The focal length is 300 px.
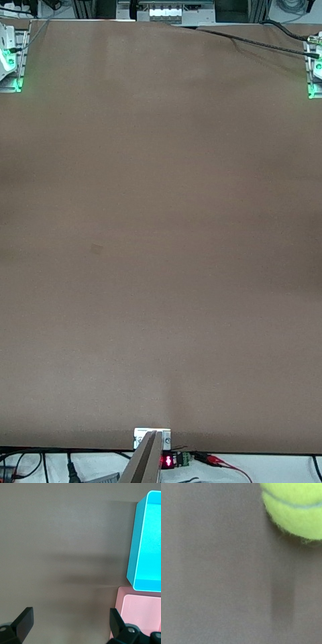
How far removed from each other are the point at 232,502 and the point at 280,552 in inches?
1.75

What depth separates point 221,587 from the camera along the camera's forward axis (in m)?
0.199

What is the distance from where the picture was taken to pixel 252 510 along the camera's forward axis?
19.4 cm

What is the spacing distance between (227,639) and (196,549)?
0.208ft

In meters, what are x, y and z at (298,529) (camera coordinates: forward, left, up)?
(0.161, -0.032, 0.019)

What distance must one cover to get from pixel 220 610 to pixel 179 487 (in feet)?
0.270

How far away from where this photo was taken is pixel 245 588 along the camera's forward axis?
0.651 ft

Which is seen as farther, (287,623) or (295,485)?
(287,623)

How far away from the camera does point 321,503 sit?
0.143 meters

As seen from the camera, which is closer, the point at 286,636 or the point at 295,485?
the point at 295,485

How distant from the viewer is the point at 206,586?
0.654ft

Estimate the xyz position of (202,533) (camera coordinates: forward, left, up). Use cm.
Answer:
(19.6, 2.4, 1.9)

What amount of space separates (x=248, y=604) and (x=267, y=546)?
4.1 cm

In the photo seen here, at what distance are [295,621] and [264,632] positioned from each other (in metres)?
0.022

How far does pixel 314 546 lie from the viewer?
19.4cm

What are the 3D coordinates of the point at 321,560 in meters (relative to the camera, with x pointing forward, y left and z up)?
(0.195, -0.054, 0.002)

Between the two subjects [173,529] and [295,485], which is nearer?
[295,485]

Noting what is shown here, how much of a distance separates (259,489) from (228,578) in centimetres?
6.1

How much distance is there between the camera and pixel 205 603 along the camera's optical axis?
200 mm

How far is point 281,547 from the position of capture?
195 millimetres

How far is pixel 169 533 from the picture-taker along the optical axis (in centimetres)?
19.7
